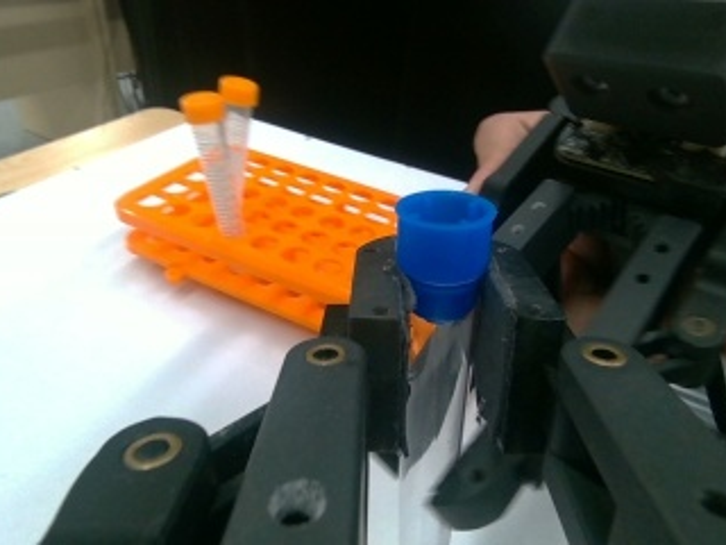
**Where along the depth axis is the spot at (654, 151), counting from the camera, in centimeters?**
It's 13.1cm away.

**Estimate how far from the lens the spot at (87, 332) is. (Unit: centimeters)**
Maybe 29.8cm.

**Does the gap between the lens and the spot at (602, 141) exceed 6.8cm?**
Yes.

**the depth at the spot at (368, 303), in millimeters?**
82mm.

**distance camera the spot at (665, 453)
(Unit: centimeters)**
Maybe 5.2cm.

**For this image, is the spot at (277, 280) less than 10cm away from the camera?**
No.

